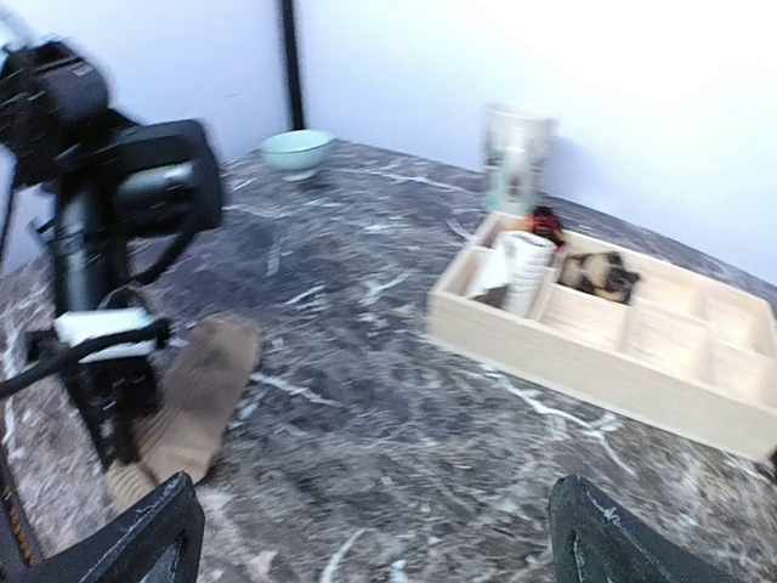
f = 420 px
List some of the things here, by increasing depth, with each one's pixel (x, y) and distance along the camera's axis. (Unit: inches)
1. wooden compartment box: [692, 356], 10.9 in
2. white patterned cup: [506, 126], 16.9 in
3. light green bowl: [300, 156], 22.6 in

